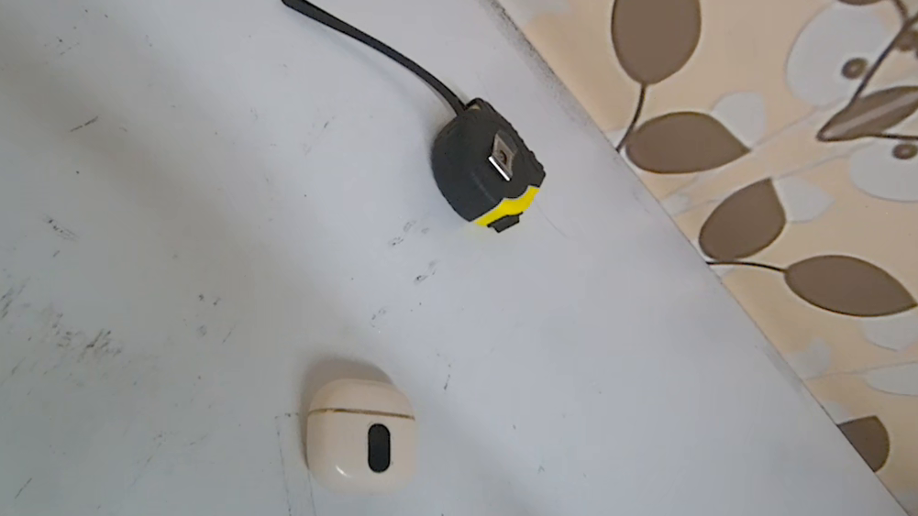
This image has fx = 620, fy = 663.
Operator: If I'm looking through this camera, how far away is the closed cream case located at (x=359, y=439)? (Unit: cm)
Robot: 26.6
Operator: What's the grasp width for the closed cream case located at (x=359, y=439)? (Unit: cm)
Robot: 5.1
